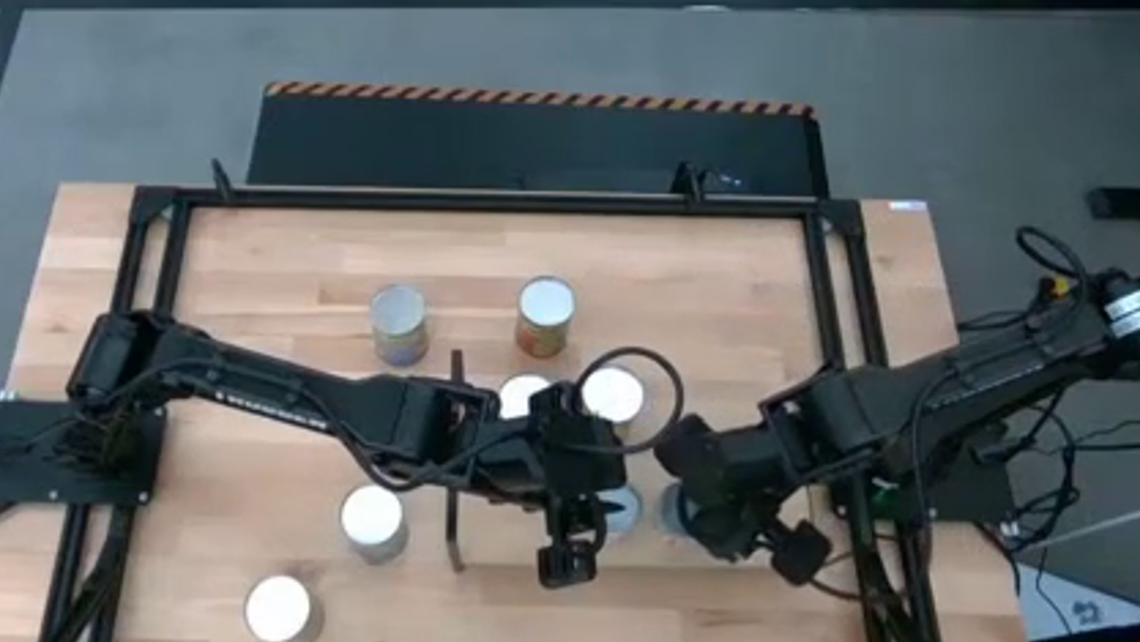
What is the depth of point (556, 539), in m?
0.749
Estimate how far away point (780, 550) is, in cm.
82.3
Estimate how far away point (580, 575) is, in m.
0.725
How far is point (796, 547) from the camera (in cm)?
82.6
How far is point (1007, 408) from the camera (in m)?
0.811
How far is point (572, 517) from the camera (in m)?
0.759
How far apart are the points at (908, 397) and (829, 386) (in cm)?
6.0
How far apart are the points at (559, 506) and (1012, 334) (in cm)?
38.9
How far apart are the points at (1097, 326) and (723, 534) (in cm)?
33.9
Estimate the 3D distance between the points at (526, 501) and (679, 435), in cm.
20.7
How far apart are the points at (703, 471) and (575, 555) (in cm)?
13.1
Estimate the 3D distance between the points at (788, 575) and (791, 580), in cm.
0.6
